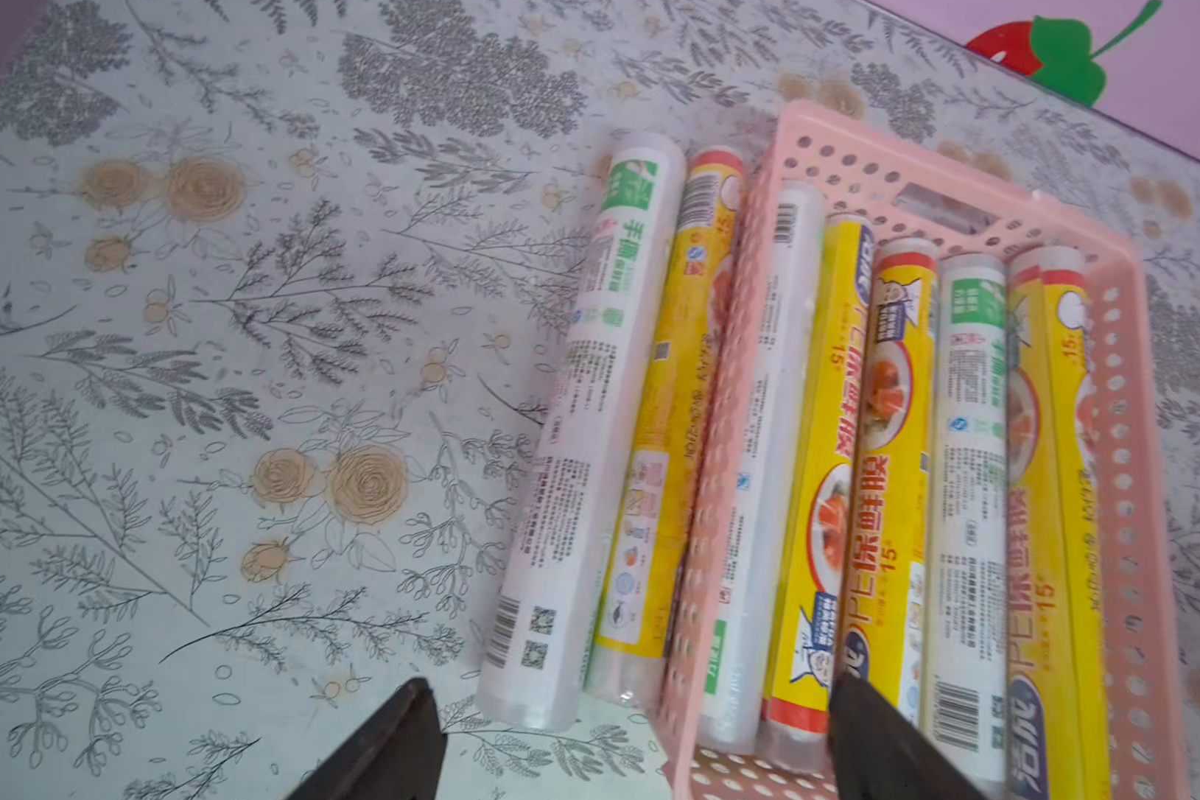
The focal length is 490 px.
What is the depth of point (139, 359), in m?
0.249
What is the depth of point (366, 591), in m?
0.247
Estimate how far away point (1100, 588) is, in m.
0.279
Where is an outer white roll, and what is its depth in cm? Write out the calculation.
Location: (544, 620)
Endpoints: (522, 726), (644, 133)
Size in pixels = √((644 − 522)² + (726 − 133)²) = 605 px
Actual size ≈ 29.6 cm
Depth = focal length × actual size ÷ size in pixels = 490 × 29.6 ÷ 605 = 24.0 cm
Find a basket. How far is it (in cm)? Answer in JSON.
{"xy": [918, 193], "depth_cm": 31.4}
